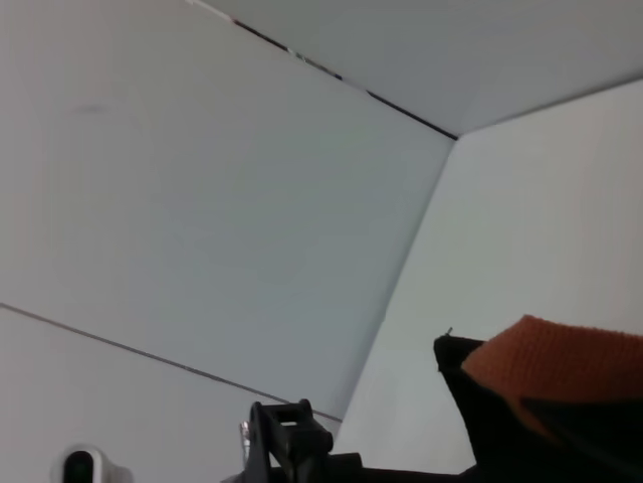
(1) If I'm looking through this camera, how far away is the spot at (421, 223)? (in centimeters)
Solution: 80.9
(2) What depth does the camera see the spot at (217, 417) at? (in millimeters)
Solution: 770
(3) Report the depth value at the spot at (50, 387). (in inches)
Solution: 27.9
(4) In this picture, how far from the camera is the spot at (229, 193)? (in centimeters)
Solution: 76.3
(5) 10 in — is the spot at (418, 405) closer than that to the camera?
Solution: nope
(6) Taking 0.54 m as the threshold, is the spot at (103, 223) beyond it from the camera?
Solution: yep
